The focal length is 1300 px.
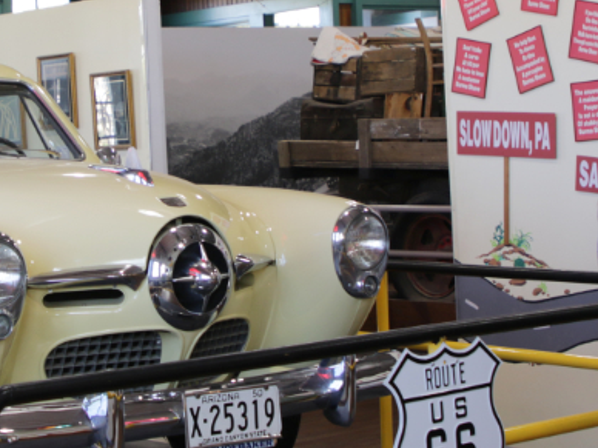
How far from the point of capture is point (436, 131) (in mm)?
9319

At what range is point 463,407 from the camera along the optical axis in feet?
11.0

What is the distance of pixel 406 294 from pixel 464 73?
3.20 meters

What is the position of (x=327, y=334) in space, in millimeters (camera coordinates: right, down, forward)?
(96, 388, 4612)

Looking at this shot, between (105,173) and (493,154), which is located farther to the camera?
(493,154)

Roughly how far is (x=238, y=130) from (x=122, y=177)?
9.02 m

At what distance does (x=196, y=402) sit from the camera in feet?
10.8

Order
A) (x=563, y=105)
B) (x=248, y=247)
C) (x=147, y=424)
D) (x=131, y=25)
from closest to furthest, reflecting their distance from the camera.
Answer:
(x=147, y=424) → (x=248, y=247) → (x=563, y=105) → (x=131, y=25)

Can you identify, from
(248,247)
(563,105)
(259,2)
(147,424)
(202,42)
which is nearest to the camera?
(147,424)

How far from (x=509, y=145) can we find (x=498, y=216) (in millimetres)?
367

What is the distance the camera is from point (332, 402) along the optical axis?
13.8ft

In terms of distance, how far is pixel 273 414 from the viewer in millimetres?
3411

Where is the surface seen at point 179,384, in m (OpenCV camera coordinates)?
(-0.36, 0.48, 3.91)

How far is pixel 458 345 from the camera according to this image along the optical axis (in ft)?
11.0

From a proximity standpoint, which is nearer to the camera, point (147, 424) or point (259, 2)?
point (147, 424)

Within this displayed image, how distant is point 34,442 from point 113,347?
1.78 feet

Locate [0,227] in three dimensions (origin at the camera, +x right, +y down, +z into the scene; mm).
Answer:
(-891, 11, 3819)

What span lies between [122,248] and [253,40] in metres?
9.75

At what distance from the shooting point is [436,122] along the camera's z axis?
9.31 metres

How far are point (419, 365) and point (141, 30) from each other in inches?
226

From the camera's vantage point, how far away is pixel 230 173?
13532 millimetres

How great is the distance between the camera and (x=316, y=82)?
35.2 feet

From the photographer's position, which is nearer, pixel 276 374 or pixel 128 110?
pixel 276 374
